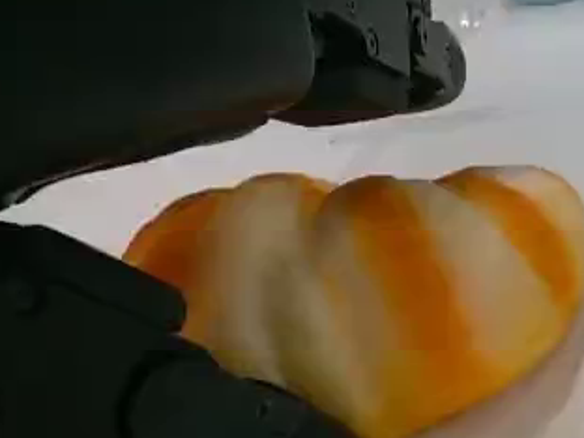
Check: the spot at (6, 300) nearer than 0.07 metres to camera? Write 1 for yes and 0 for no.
0
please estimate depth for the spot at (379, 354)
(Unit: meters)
0.132 metres
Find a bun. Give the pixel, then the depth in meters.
(392, 292), 0.134 metres
